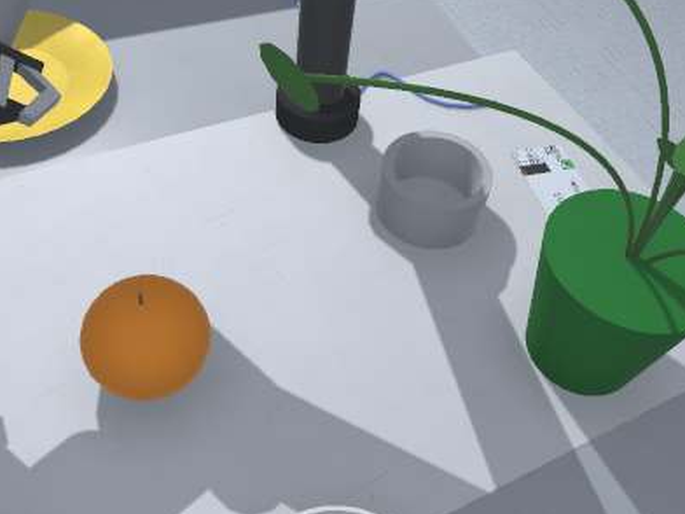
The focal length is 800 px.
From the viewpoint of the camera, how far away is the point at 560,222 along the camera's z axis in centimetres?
53.6

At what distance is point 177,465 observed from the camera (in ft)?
1.707

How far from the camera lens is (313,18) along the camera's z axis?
0.637 m

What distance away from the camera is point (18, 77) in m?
0.733

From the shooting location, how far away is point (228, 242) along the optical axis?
64.0 cm

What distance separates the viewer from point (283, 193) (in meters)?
0.680

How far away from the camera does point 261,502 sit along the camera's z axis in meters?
0.510

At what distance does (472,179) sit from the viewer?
0.677 metres
